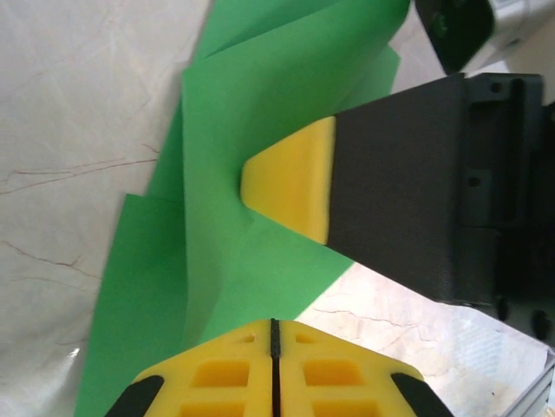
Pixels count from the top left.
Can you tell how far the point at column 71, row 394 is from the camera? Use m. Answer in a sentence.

Relative to the camera, the point at column 71, row 394 sits at a depth of 0.10 metres.

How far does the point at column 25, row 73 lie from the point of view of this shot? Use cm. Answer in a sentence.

From the lens, the point at column 25, row 73 is about 8 centimetres away.

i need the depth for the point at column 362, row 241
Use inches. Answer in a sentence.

The point at column 362, row 241 has a depth from the camera of 3 inches.

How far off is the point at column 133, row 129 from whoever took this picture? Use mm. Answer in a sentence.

Seen from the camera, the point at column 133, row 129 lies at a depth of 96 millimetres.

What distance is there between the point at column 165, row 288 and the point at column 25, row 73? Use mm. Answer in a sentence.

The distance from the point at column 165, row 288 to the point at column 25, row 73 is 69 millimetres.

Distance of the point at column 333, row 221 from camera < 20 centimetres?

Yes

